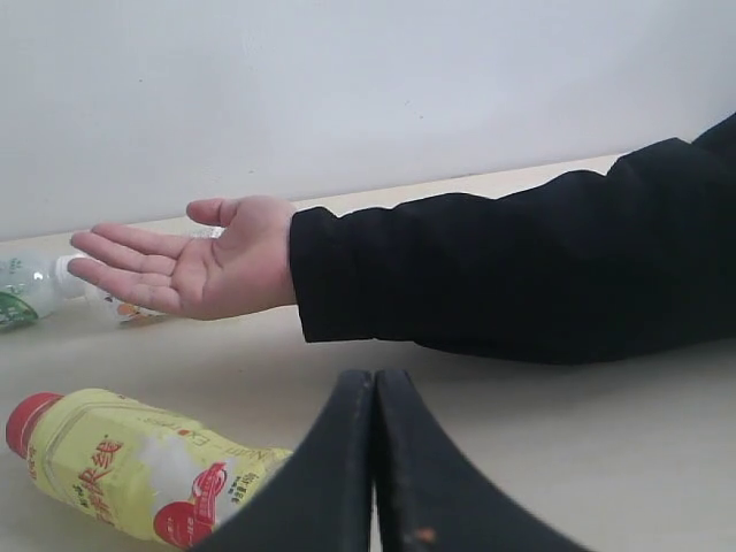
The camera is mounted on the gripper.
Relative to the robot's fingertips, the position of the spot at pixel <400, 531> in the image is lower.
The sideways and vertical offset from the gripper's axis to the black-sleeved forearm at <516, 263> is 8 centimeters to the right and 4 centimeters down.
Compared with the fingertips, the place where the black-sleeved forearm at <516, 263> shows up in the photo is higher.
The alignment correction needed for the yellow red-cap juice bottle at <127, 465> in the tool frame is 12 centimeters to the left and 13 centimeters down.
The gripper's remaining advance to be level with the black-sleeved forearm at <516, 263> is 19 centimeters.
